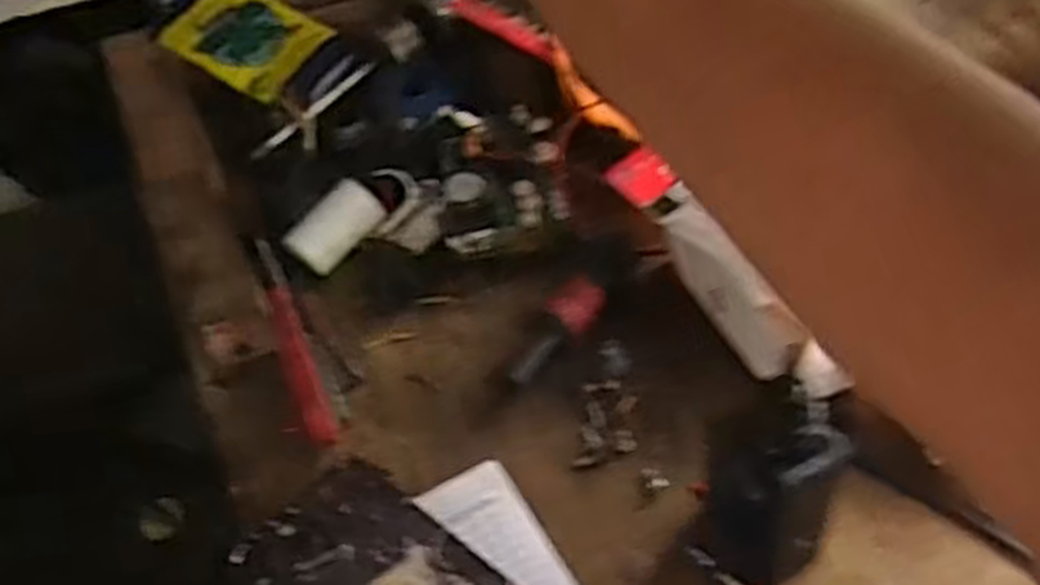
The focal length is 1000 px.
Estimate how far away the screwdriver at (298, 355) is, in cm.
53.0
